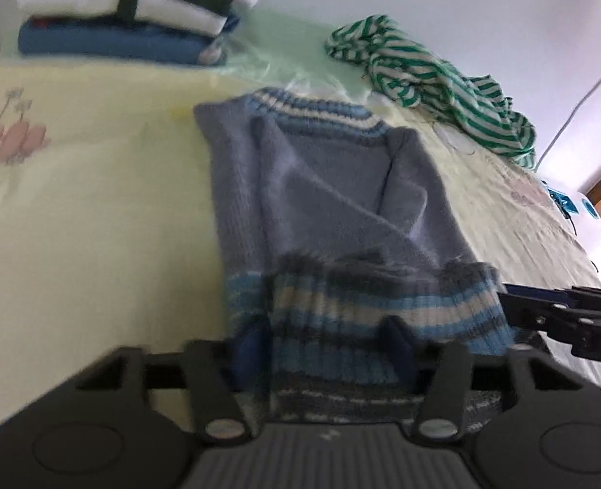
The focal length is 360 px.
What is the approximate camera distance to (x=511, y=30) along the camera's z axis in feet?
1.813

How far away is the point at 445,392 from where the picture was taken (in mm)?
70

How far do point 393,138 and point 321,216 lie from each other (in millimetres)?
142

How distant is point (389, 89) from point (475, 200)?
0.183 m

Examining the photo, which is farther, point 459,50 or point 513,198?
point 459,50

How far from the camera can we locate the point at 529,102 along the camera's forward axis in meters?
0.723

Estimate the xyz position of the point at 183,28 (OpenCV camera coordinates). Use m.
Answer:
(-0.115, -0.201, 0.286)

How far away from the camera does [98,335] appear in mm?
152

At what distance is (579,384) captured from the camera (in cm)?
6.2

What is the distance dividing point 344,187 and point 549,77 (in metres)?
0.775

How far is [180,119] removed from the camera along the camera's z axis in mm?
266

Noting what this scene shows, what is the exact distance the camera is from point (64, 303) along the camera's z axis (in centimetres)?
15.3

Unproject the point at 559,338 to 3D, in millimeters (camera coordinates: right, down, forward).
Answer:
(145, 55, 161)

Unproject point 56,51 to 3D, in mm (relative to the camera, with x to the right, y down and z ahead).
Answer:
(-243, -182, 255)

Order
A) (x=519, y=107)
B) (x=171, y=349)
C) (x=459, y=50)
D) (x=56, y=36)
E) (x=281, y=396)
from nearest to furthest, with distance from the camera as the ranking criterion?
(x=281, y=396) → (x=171, y=349) → (x=56, y=36) → (x=459, y=50) → (x=519, y=107)

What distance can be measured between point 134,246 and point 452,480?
18.8cm

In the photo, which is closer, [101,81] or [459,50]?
[101,81]

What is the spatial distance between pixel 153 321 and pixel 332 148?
0.201m

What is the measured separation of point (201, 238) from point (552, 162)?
3.759 feet

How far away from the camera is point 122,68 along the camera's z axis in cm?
28.0

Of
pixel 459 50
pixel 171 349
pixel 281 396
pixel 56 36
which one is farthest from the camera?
pixel 459 50

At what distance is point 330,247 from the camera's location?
0.205 metres

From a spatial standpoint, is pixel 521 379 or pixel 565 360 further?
pixel 565 360
